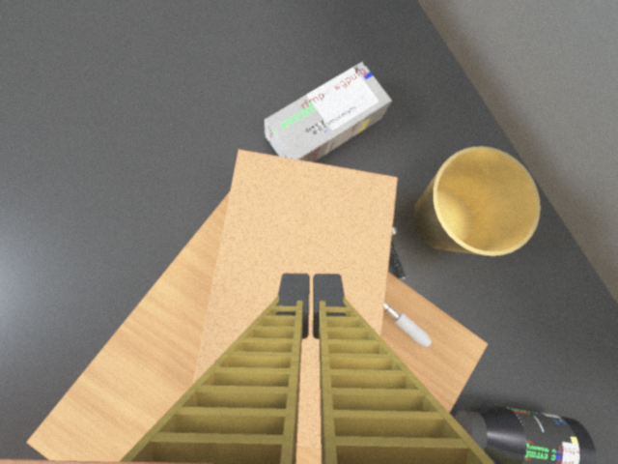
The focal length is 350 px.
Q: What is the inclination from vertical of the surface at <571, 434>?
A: About 52°.
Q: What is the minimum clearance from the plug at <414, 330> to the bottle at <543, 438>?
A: About 6 cm.
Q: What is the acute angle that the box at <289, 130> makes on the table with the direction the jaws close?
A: About 36°.
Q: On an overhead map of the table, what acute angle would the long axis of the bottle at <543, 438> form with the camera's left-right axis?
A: About 10°.
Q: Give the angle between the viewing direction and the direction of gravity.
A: About 11°.
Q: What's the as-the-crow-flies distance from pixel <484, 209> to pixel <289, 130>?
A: About 20 cm.
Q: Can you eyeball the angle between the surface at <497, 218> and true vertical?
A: About 11°.
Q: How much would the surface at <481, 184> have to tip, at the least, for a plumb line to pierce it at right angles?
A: About 79°.
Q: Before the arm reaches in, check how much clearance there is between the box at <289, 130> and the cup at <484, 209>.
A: About 8 cm.
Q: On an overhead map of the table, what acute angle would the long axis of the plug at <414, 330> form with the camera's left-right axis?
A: About 41°.
